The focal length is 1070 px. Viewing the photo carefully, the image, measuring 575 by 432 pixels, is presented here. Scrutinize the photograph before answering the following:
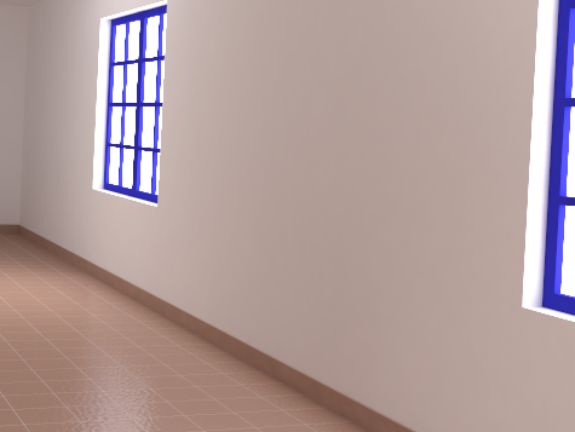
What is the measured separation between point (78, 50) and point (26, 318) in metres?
3.44

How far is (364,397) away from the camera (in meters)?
4.79

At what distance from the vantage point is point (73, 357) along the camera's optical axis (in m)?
5.79

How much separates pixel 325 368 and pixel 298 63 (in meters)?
1.52

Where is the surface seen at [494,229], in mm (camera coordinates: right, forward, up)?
(746, 3961, -45)

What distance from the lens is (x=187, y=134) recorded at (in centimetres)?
688

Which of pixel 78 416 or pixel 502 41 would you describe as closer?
pixel 502 41

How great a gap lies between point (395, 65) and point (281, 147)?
116 cm

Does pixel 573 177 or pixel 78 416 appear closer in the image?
pixel 573 177

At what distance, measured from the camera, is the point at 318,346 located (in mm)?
5191

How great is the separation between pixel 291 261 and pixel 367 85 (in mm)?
1114

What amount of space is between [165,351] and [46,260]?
150 inches

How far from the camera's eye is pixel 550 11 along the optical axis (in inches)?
148

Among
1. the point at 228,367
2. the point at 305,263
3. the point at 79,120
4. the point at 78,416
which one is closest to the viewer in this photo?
the point at 78,416

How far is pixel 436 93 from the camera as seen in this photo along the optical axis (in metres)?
4.30

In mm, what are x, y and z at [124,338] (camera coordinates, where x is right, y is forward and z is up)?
(-973, 6390, -726)

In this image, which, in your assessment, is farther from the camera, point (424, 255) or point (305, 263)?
point (305, 263)

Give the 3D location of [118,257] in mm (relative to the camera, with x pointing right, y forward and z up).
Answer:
(-1305, 8227, -317)

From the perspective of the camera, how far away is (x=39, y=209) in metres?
10.8

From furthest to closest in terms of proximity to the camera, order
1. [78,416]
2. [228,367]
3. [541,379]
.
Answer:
[228,367] > [78,416] > [541,379]

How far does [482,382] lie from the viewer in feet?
13.2

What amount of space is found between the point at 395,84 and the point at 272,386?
1.74 m

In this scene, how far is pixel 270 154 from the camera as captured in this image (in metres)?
5.72
